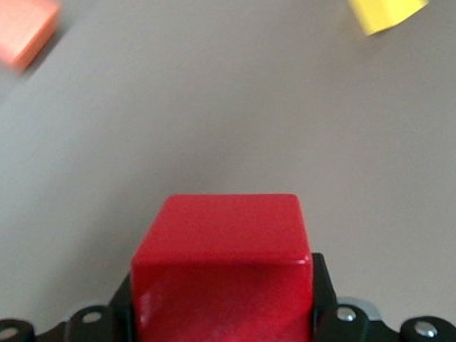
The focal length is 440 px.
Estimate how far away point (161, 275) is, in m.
0.11
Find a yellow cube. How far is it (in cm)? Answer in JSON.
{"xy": [385, 2], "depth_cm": 47.3}
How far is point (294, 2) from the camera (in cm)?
47.2
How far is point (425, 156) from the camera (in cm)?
53.1
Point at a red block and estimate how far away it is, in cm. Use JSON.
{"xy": [222, 264], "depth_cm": 11.3}
